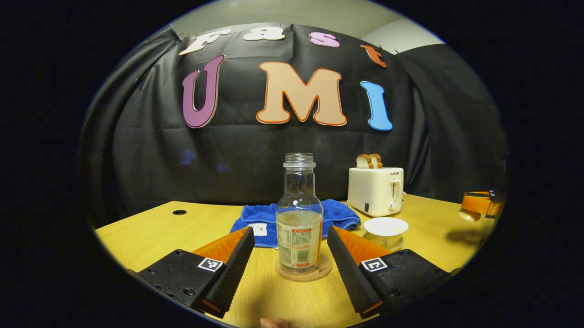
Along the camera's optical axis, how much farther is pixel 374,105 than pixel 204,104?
Approx. 4.0 inches.
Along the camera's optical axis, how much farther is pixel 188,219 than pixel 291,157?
Approx. 6.8 inches.
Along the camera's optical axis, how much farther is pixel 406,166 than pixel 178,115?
Approx. 4.9 inches.
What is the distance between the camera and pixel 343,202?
Approx. 21.1 inches.
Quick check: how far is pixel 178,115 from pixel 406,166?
Approx. 41.7 inches.
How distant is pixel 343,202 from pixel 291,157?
Approx. 18.0 inches.
